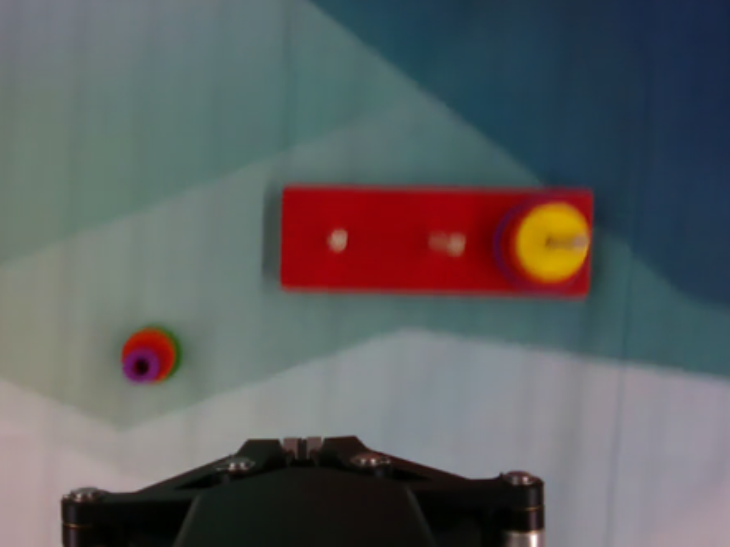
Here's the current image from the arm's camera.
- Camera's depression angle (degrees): 85
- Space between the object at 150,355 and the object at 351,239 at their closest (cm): 7.0
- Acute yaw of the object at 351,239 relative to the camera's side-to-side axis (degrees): 1
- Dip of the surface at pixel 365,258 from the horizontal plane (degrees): 2
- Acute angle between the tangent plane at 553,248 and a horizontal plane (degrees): 2
